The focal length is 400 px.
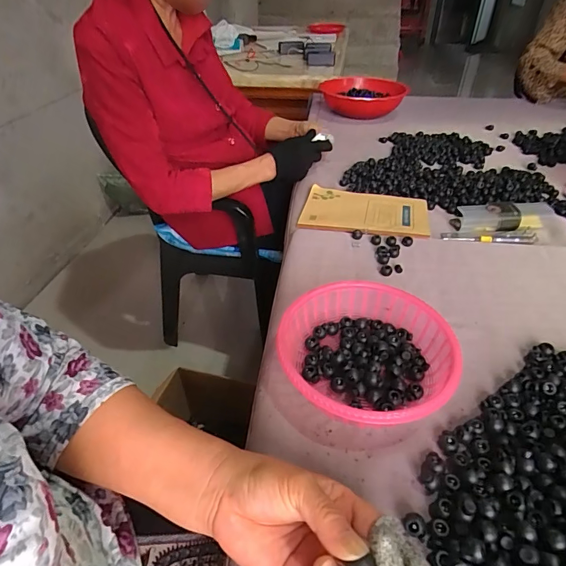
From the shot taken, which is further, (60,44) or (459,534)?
(60,44)

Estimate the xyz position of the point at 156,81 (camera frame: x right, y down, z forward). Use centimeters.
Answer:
(-24.1, -38.4, 75.6)

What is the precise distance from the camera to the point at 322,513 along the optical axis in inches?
9.49

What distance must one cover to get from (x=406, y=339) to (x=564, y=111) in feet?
3.949

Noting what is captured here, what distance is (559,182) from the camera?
815mm

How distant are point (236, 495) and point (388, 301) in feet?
0.877

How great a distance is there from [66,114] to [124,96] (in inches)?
35.19

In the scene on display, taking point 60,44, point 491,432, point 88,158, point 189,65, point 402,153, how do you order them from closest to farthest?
point 491,432 → point 189,65 → point 402,153 → point 60,44 → point 88,158

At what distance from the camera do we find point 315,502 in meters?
0.246

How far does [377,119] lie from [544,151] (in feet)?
1.388

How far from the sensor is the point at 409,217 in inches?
26.58

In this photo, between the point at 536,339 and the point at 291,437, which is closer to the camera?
the point at 291,437

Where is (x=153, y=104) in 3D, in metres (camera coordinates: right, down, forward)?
(-0.247, -0.340, 0.756)

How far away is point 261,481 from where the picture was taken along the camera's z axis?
0.265 meters

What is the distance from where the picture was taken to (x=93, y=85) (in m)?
0.693

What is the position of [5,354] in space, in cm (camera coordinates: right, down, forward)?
(-19.3, 5.0, 27.6)

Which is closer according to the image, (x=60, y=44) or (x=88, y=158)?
(x=60, y=44)

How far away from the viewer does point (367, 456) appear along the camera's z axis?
34.6 centimetres

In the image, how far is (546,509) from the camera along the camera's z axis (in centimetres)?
29.3

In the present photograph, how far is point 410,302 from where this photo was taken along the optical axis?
43.7 centimetres

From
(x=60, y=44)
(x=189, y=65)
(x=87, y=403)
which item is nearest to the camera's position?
(x=87, y=403)

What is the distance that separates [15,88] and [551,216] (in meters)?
1.481

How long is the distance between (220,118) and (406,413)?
738 mm
